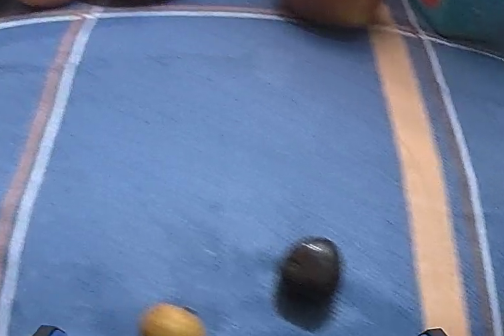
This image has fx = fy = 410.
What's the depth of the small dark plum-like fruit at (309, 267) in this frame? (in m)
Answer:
0.163
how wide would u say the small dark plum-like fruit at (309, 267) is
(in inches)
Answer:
1.0
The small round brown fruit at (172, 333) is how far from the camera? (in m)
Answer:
0.144
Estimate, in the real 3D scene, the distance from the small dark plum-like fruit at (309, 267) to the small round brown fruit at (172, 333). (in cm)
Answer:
6.0
